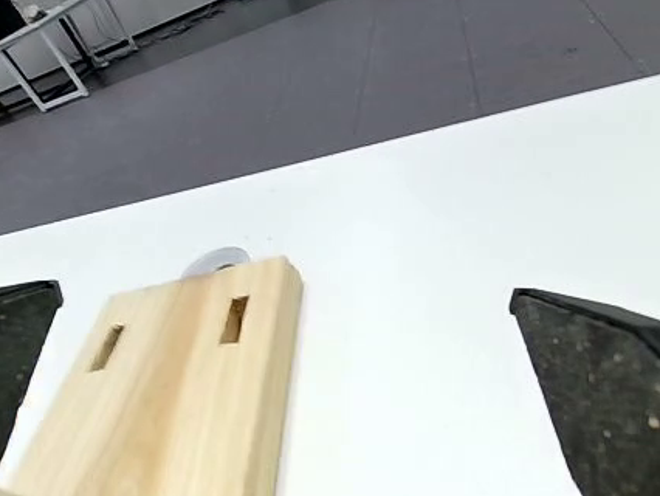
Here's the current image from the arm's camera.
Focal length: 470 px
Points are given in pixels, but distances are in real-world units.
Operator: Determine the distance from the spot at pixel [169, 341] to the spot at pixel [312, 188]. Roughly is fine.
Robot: Approx. 171 mm.
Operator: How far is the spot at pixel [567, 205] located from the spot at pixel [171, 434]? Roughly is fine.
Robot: Approx. 244 mm.
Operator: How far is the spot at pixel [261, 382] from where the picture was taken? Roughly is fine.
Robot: Approx. 226 mm.
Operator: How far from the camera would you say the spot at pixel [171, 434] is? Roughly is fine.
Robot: Approx. 219 mm.
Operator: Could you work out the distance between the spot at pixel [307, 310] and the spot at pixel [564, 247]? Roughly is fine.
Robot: Approx. 142 mm.
